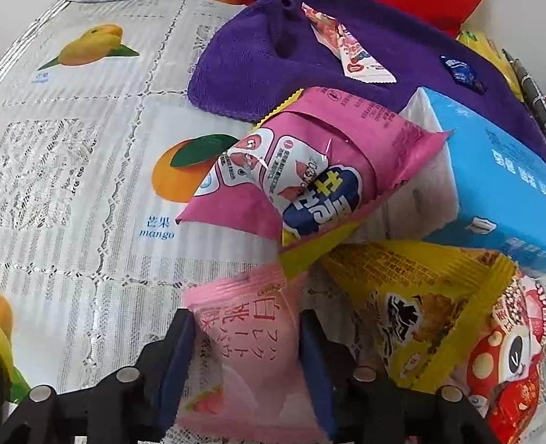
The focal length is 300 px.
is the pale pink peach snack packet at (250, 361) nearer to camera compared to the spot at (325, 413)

No

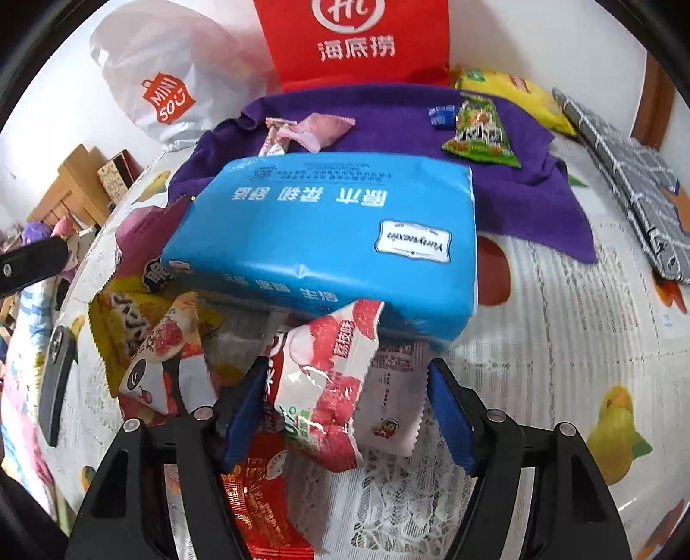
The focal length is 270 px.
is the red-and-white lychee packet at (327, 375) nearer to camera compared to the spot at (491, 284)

Yes

